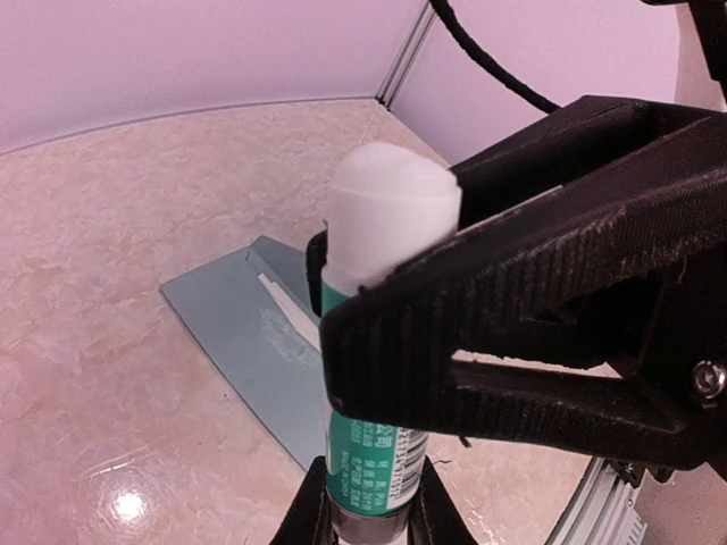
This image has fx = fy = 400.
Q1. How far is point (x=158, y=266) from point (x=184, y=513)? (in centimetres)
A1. 22.7 centimetres

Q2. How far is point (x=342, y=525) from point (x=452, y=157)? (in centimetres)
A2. 80.2 centimetres

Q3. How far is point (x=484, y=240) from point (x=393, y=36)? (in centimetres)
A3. 81.3 centimetres

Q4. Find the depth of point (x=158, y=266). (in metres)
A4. 0.352 metres

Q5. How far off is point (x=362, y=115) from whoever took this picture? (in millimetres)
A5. 709 millimetres

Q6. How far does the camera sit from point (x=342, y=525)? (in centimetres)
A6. 6.4 centimetres

